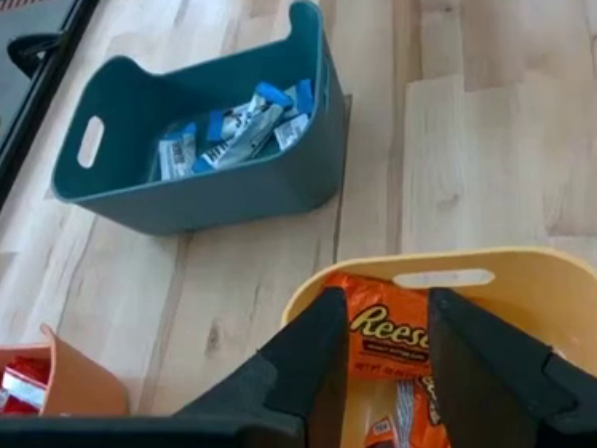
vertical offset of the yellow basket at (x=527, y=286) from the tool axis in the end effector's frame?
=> Down 5.4 cm
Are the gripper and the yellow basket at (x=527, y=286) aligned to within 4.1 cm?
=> No
